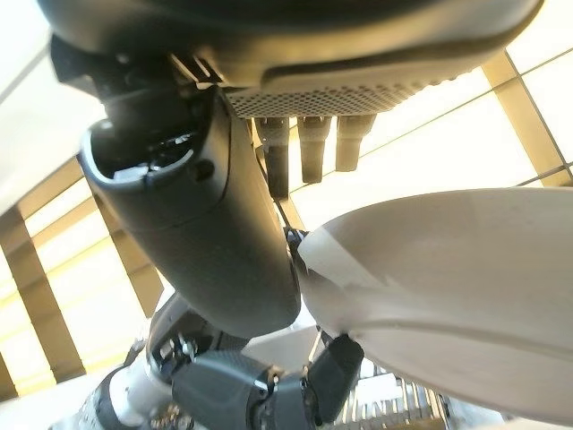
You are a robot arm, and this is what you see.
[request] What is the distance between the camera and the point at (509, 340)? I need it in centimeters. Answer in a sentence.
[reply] The range from the camera to the point at (509, 340) is 11.1 centimeters.
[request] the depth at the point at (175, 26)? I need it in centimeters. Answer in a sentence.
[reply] Seen from the camera, the point at (175, 26) lies at a depth of 4.1 centimeters.
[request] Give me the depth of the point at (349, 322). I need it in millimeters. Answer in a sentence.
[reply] The point at (349, 322) lies at roughly 146 millimeters from the camera.
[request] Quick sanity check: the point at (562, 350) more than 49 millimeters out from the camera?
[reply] yes
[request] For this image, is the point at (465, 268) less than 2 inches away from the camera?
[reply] no
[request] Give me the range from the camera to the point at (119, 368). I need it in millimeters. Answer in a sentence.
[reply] The camera sees the point at (119, 368) at a depth of 235 millimeters.
